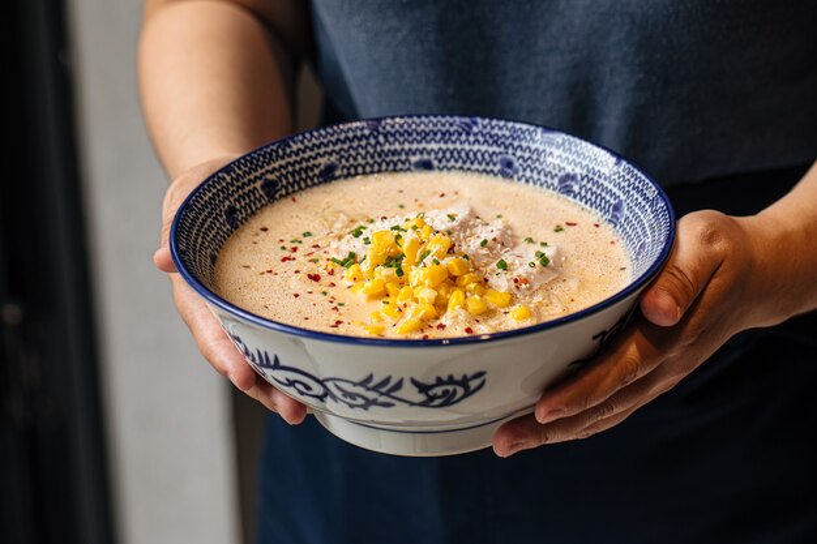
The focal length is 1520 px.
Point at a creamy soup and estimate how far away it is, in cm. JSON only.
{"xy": [419, 258], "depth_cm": 64.3}
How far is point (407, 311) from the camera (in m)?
0.627
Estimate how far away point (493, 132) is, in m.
0.740
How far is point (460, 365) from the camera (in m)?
0.584
